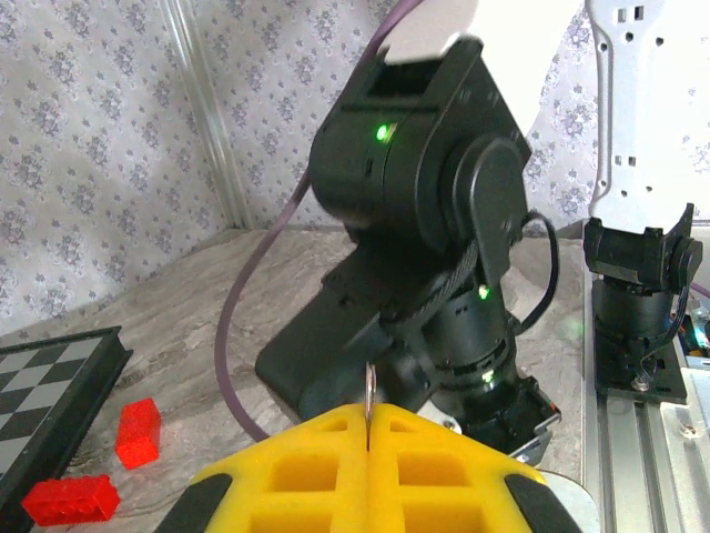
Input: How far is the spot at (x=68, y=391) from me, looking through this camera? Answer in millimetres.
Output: 456
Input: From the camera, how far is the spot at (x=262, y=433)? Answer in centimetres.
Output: 23.8
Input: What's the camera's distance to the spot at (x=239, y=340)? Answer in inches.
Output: 22.2
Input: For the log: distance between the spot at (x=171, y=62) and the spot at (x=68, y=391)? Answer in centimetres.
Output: 67.0
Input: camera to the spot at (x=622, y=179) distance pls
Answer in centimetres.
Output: 35.0
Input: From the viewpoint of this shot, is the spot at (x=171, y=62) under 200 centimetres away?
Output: yes
